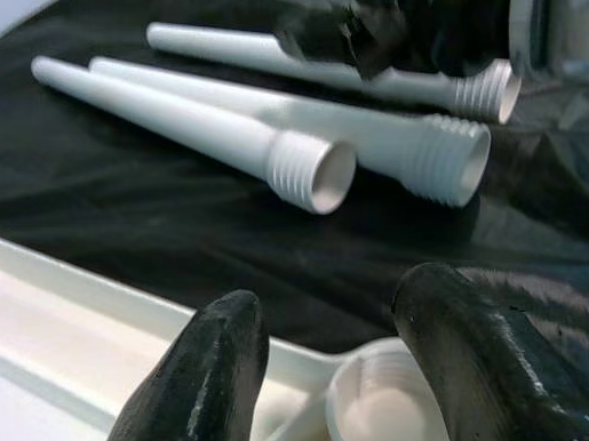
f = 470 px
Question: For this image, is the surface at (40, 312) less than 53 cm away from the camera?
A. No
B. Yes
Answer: B. Yes

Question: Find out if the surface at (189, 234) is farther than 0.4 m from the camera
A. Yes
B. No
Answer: B. No

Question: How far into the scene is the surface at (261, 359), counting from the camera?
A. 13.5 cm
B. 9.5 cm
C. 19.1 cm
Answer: B. 9.5 cm

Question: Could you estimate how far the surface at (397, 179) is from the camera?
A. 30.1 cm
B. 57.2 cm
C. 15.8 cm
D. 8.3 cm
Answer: A. 30.1 cm

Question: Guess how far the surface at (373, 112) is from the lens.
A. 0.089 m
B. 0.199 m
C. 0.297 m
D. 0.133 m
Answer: C. 0.297 m

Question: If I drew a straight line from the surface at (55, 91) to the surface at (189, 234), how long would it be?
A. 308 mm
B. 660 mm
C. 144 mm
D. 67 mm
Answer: A. 308 mm

